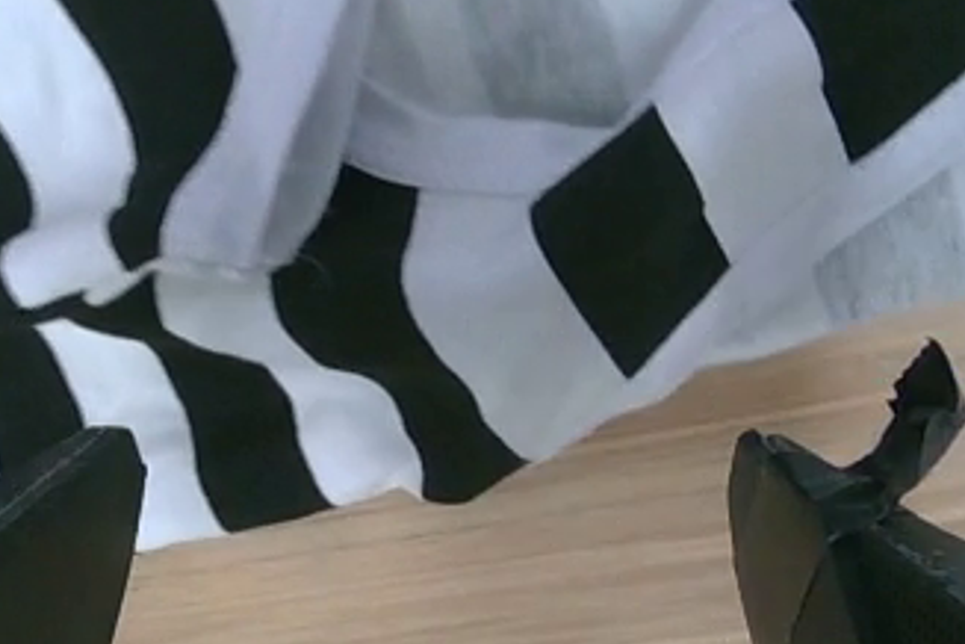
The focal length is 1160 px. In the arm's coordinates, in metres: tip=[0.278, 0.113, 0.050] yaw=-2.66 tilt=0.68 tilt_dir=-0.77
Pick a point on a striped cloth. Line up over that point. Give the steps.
Striped cloth: pixel (317, 57)
Where the gripper would land: (466, 420)
Offset right in the image ≈ -0.023 m
Offset up in the image ≈ 0.051 m
Image right, in the arm's axes = (cos(yaw), sin(yaw)) = (cos(-2.66), sin(-2.66)) = (-0.886, -0.463)
Image up, in the arm's axes = (-sin(yaw), cos(yaw)) = (0.463, -0.886)
Move = offset right × image right + offset up × image up = -0.023 × (-0.886, -0.463) + 0.051 × (0.463, -0.886) = (0.044, -0.035) m
New position = tip + move = (0.278, 0.113) + (0.044, -0.035) = (0.322, 0.078) m
Distance to move = √(0.044² + (-0.035)²) = 0.056 m
Lined up already (within 0.02 m)? 0.056 ≥ 0.02, so no
